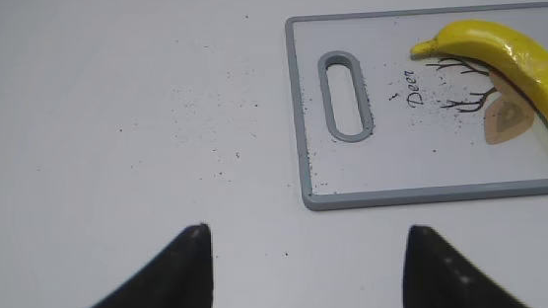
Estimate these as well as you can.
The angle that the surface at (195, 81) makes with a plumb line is 90 deg.
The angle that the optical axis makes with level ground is 55 deg.
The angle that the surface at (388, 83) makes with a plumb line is 89 deg.
